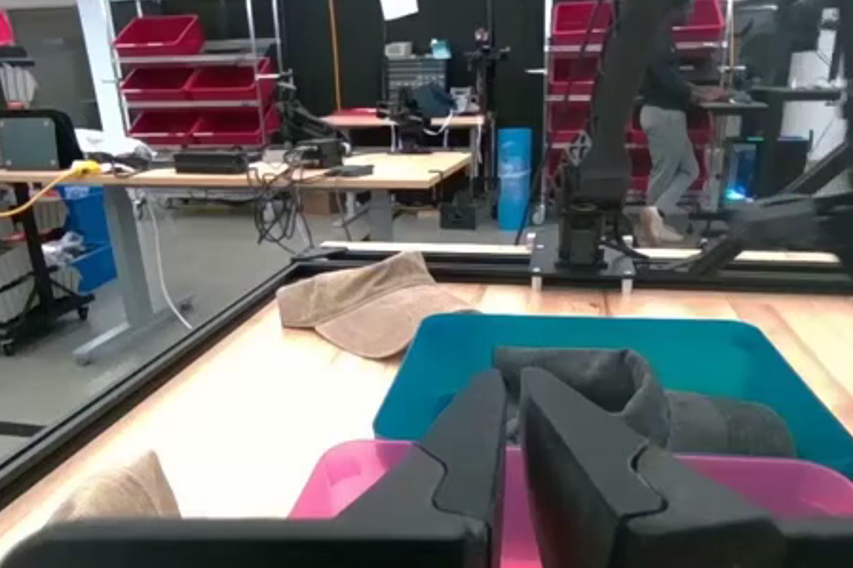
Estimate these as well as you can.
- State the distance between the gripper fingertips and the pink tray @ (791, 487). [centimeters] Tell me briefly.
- I'd put it at 25.1 cm.
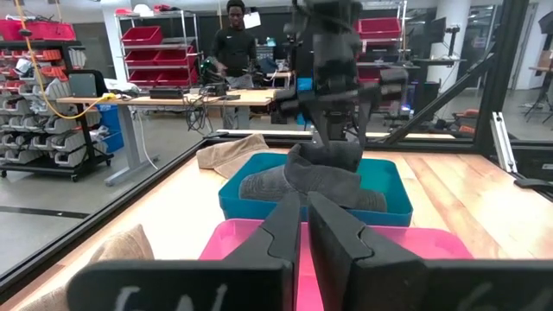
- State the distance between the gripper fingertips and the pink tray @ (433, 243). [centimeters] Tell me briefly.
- I'd put it at 25.0 cm.
